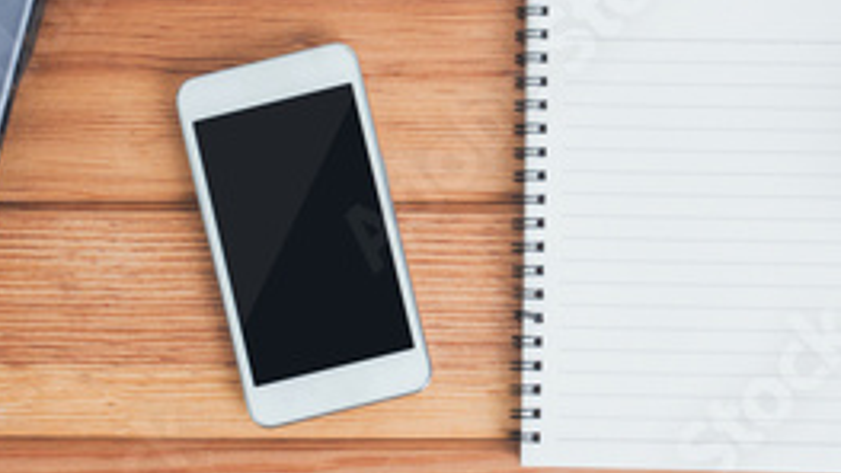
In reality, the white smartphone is 70 mm wide.
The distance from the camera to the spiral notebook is 653 mm.
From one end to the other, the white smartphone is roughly 137 mm.
